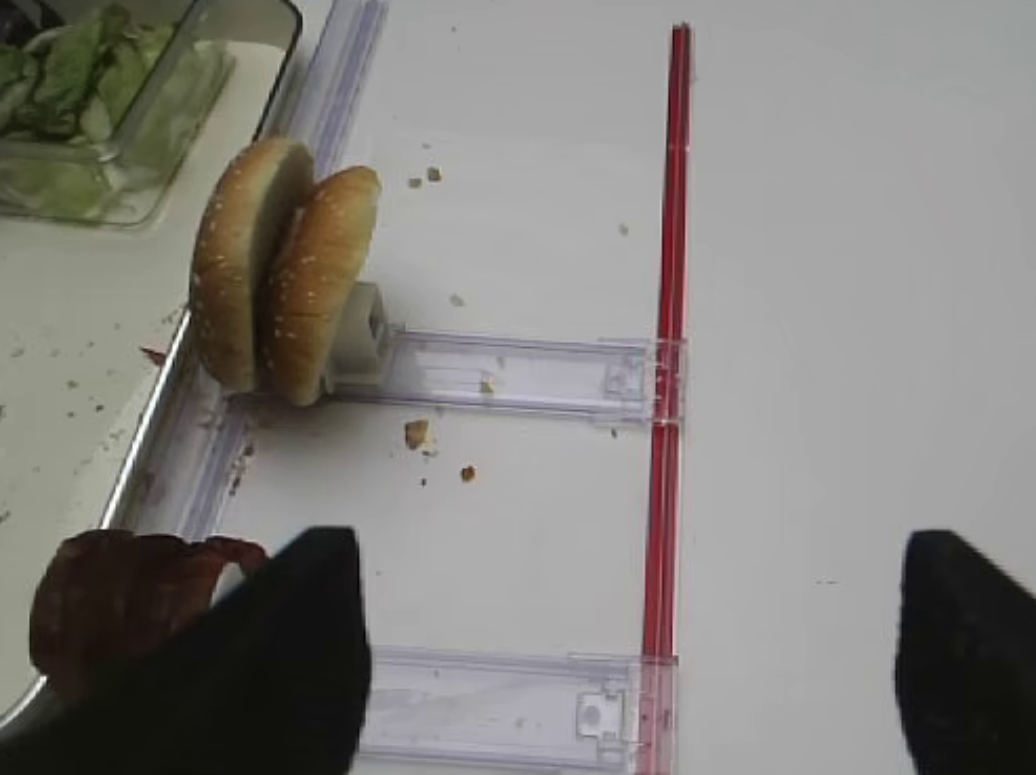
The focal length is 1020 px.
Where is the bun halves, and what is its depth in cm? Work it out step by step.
Location: (282, 284)
Edges: (282, 398), (346, 169)
Span in pixels = √((346 − 282)² + (398 − 169)²) = 238 px
Actual span ≈ 8.1 cm
Depth = focal length × actual span ÷ span in pixels = 1020 × 8.1 ÷ 238 = 34.7 cm
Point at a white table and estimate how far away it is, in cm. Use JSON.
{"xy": [965, 274], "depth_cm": 45.4}
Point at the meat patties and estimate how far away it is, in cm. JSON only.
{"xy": [114, 605], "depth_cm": 28.2}
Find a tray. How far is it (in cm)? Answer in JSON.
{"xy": [40, 486], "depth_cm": 37.0}
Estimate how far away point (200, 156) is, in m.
0.475
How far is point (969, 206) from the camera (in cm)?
47.9
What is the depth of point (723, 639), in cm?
35.0
